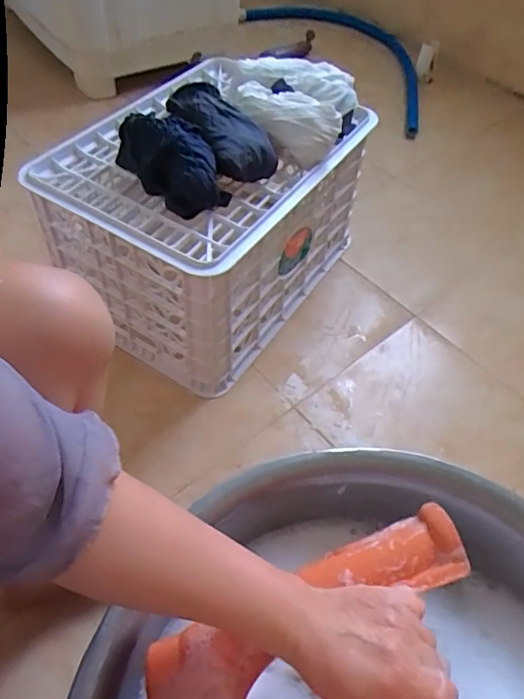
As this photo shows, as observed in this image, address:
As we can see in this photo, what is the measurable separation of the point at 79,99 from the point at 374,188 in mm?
784

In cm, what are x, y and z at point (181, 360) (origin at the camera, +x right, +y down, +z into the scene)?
(-12.2, 1.6, 77.6)

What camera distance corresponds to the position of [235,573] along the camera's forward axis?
1.142 feet

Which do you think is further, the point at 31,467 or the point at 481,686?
the point at 481,686

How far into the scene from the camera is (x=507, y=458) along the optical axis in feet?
2.482

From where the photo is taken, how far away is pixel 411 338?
88.4 cm

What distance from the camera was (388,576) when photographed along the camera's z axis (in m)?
0.389

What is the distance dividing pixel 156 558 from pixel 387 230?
942mm

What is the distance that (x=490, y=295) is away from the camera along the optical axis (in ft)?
3.388

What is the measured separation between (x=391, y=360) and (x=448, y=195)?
0.514 metres

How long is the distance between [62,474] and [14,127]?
1124 mm

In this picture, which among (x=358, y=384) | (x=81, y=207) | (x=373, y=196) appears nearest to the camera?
(x=81, y=207)

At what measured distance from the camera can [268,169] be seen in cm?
69.6

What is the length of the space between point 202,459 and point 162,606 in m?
0.418

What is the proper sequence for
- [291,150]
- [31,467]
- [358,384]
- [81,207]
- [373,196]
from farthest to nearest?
[373,196]
[358,384]
[291,150]
[81,207]
[31,467]

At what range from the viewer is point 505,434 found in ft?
2.567

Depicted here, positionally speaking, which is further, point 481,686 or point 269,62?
point 269,62

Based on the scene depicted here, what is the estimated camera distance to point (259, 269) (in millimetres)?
726

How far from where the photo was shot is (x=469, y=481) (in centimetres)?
56.3

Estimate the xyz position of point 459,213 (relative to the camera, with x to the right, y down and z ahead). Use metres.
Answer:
(0.444, -0.307, 1.147)

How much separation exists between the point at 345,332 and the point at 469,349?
226 millimetres

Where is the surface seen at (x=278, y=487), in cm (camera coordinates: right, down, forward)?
(1.9, 15.8, 58.4)

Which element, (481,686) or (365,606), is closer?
(365,606)
